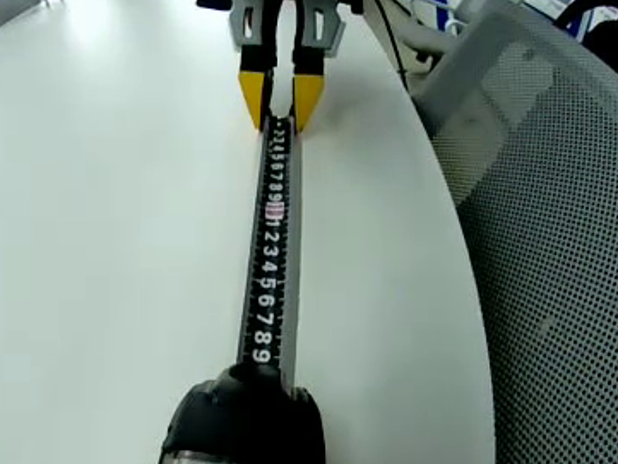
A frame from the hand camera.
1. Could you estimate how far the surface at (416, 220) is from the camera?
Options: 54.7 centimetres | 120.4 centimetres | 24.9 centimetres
24.9 centimetres
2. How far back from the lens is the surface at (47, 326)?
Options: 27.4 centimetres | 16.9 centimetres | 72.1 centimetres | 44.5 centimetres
16.9 centimetres
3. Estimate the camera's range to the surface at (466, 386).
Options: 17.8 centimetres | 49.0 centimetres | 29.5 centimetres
17.8 centimetres
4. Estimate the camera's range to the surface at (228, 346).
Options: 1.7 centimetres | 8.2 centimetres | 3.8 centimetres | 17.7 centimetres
17.7 centimetres
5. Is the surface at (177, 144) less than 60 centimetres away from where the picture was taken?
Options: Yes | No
Yes
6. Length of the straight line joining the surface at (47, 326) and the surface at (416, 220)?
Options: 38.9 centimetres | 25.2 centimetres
25.2 centimetres
